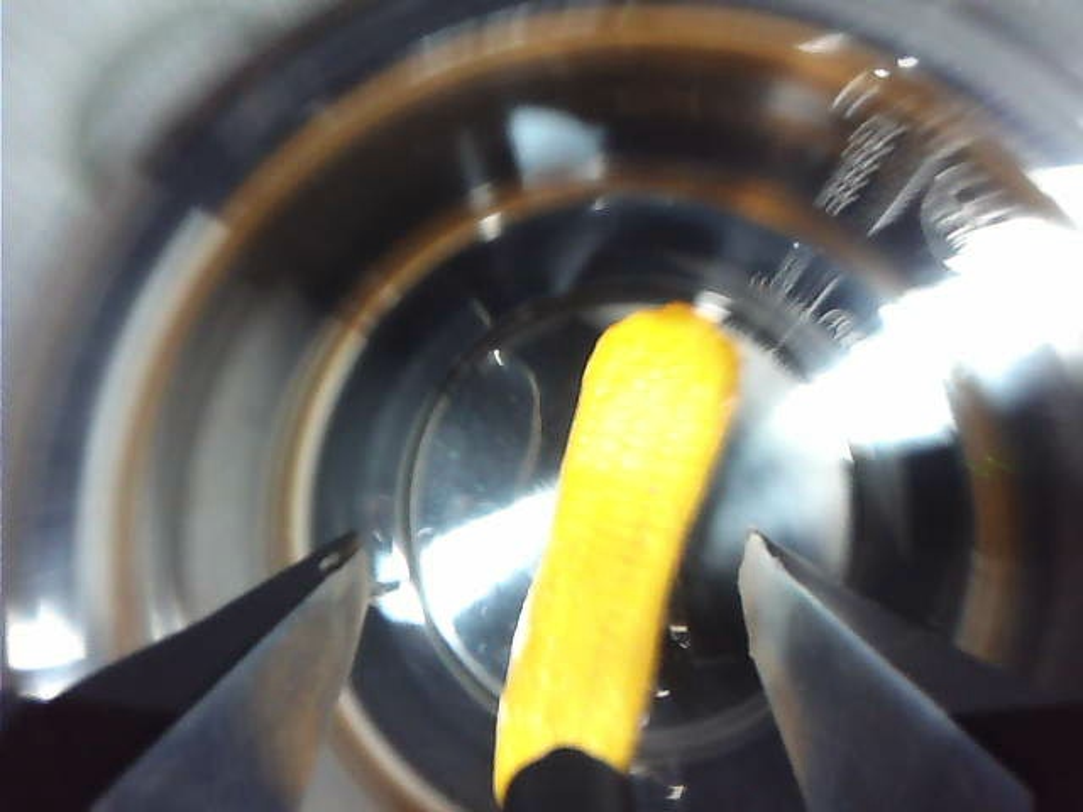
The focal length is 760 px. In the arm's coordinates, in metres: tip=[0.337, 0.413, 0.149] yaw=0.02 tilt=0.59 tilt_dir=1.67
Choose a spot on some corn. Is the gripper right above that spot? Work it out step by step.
Corn: at (660, 379)
Where the gripper would land: (561, 555)
Error right in the image ≈ 0.022 m
Error up in the image ≈ 0.040 m
Image right, in the arm's axes = (cos(yaw), sin(yaw)) = (cos(0.02), sin(0.02)) = (1.000, 0.020)
Image up, in the arm's axes = (-sin(yaw), cos(yaw)) = (-0.020, 1.000)
Move = error right × image right + error up × image up = 0.022 × (1.000, 0.020) + 0.040 × (-0.020, 1.000) = (0.021, 0.040) m
Goal = tip + move = (0.337, 0.413) + (0.021, 0.040) = (0.358, 0.453) m
Length of the move = √(0.021² + 0.040²) = 0.045 m
Lined up (within 0.02 m)? 0.045 ≥ 0.02, so no
